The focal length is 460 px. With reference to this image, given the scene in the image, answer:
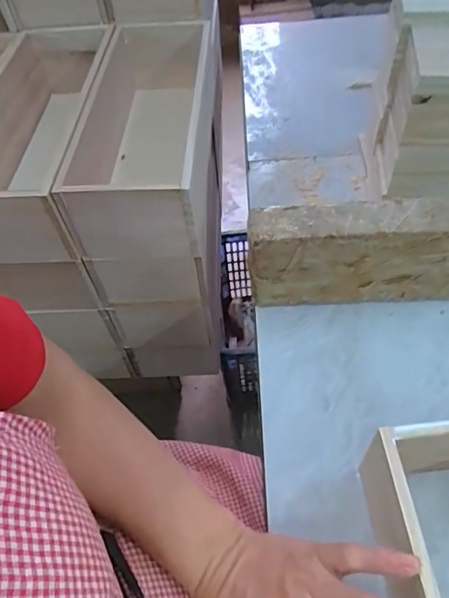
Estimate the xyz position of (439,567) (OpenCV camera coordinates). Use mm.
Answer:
(151, 188, 322)

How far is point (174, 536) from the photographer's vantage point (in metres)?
0.30

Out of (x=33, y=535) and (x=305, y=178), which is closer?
(x=33, y=535)

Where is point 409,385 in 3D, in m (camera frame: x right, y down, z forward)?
(0.165, 0.077, 0.409)

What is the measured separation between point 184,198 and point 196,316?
0.20 metres

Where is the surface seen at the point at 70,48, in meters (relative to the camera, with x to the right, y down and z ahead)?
(-0.207, -0.336, 0.614)

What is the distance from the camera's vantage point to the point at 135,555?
321mm

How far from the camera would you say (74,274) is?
49.7 centimetres

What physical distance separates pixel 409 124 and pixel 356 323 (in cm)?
19.0

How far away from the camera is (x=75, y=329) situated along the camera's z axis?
590 millimetres

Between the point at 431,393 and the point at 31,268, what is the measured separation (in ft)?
1.35

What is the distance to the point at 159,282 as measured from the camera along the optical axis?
0.51m

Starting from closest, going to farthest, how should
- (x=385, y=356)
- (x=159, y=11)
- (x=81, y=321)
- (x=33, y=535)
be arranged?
1. (x=33, y=535)
2. (x=385, y=356)
3. (x=81, y=321)
4. (x=159, y=11)

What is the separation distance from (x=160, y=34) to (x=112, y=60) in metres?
0.08

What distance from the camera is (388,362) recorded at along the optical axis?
425 mm

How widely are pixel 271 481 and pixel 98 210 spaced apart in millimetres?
280

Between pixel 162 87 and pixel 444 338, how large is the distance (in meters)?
0.52

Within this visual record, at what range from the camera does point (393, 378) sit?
1.356 feet

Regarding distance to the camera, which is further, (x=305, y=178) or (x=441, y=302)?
(x=305, y=178)

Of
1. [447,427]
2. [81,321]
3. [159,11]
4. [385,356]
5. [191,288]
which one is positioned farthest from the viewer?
[159,11]

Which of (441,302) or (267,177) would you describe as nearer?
(441,302)

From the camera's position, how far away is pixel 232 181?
1.63 meters

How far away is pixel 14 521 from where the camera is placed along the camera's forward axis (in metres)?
0.16
